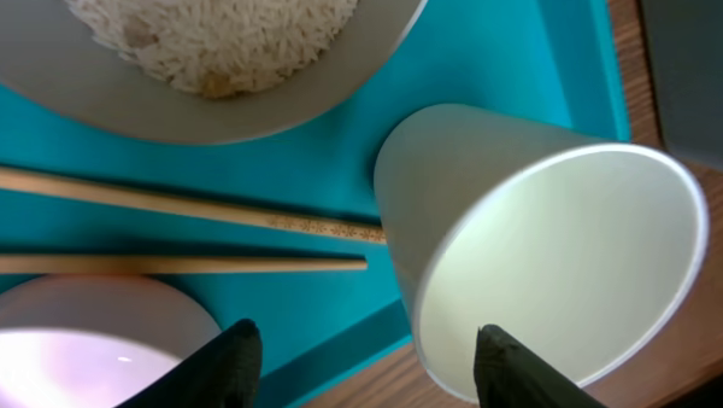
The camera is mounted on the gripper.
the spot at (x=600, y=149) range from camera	7.5 cm
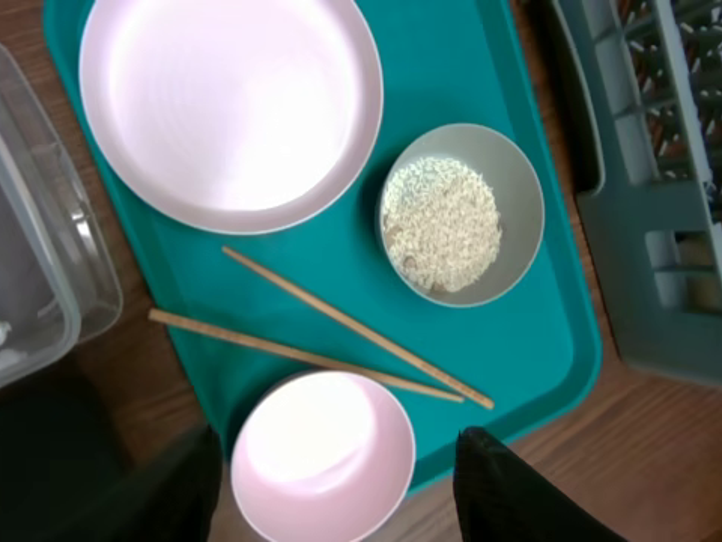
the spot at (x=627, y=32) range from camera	32.0 cm
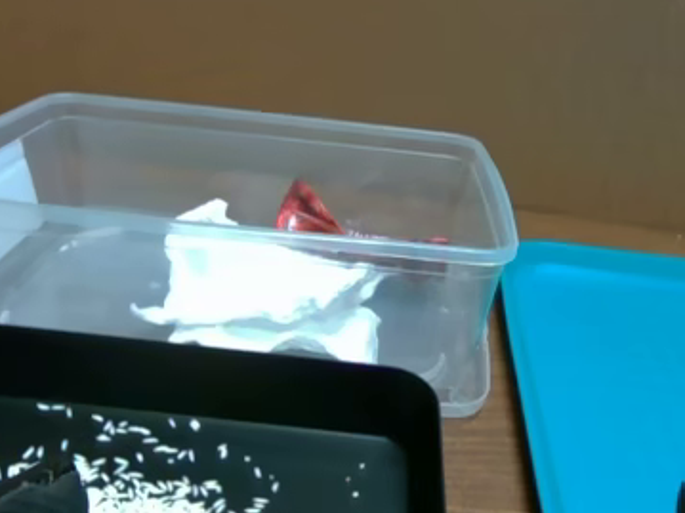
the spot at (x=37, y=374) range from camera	32.8 cm
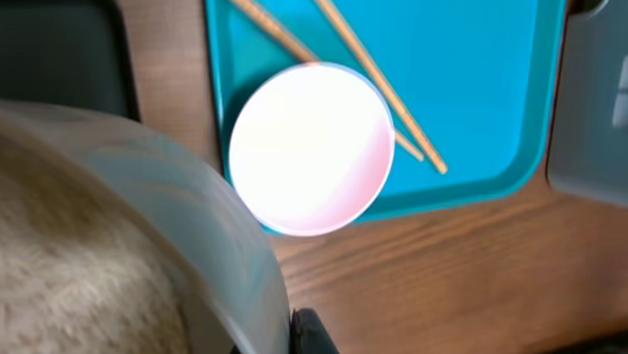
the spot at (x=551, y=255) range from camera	47.5 cm
